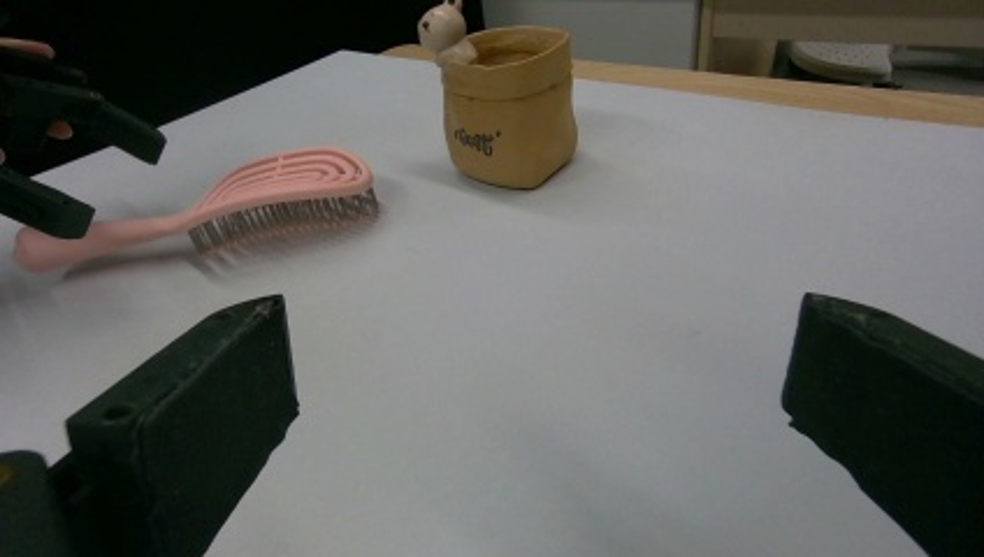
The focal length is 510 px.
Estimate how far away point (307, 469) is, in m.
0.185
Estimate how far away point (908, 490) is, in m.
0.069
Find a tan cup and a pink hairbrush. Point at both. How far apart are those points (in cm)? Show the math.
Tan cup: at (511, 128), depth ≈ 28.5 cm
Pink hairbrush: at (298, 191), depth ≈ 28.7 cm
Gap across the image ≈ 12.7 cm
Depth gap = 28.7 - 28.5 = 0.2 cm
Distance = sqrt(gap across the image^2 + depth gap^2) = sqrt(12.7^2 + 0.2^2) = 12.7 cm
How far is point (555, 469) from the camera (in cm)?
16.9
